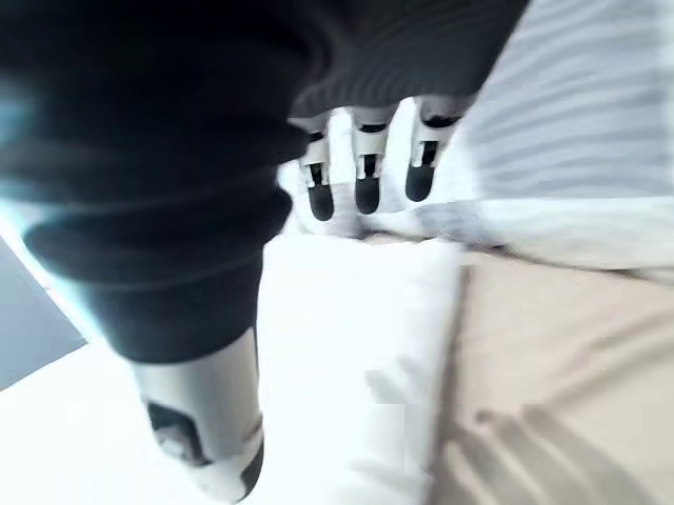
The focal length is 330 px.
How far off is point (373, 85) from whoever took this picture?
Options: 126 mm | 318 mm | 201 mm | 80 mm
Answer:
80 mm
Point (331, 74) is how far from point (373, 85)?
Answer:
15 mm
Does point (166, 326) or point (528, 410) sit farther from the camera?
Options: point (528, 410) | point (166, 326)
Answer:
point (528, 410)
Can you tell if point (16, 180) is closer to the camera than point (474, 84)?
Options: No | Yes
Answer:
Yes
Give me the range from the camera to point (331, 74).
Options: 69 mm | 137 mm
Answer:
69 mm
I want to know how far point (213, 279) is from the camera.
Options: 69 mm | 35 mm
Answer:
69 mm
